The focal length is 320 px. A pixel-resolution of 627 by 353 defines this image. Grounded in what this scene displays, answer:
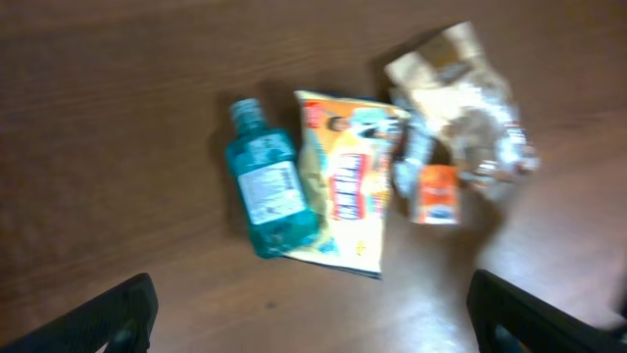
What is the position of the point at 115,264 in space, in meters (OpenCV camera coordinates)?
(-0.219, 0.095, 0.346)

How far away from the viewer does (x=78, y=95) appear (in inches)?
13.48

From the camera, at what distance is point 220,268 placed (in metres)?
0.371

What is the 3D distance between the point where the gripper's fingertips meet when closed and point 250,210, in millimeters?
260

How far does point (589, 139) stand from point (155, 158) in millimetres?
641

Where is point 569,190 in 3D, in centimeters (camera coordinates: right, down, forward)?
(40.2, 2.1, 49.5)

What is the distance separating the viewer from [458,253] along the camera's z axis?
44.6cm

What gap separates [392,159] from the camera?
39.9 centimetres

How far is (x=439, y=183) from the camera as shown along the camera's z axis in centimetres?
41.1

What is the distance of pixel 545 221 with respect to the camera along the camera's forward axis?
483 mm

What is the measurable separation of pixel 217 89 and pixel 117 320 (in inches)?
13.26

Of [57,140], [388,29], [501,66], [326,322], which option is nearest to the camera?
[57,140]

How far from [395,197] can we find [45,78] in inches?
16.77

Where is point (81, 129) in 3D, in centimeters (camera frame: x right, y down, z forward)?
(-25.3, -5.1, 34.2)

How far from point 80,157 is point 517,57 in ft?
1.966

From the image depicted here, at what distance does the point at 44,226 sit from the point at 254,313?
0.802 ft

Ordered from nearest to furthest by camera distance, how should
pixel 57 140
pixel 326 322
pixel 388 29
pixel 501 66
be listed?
1. pixel 57 140
2. pixel 326 322
3. pixel 388 29
4. pixel 501 66

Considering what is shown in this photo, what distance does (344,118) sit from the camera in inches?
14.01

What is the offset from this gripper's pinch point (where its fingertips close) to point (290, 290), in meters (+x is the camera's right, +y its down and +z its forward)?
(-0.028, 0.105, 0.294)

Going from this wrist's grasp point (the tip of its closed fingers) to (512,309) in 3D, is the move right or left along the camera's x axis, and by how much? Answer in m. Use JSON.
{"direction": "right", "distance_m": 0.048}

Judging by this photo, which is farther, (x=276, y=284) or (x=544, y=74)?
(x=544, y=74)

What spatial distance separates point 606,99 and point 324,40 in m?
0.482

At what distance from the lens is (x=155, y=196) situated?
357 millimetres

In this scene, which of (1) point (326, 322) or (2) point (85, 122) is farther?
(1) point (326, 322)

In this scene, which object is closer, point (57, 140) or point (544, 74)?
point (57, 140)

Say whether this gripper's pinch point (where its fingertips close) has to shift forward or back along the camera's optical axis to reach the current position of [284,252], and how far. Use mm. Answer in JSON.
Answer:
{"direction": "forward", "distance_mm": 256}

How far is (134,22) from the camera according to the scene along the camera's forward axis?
1.172 ft
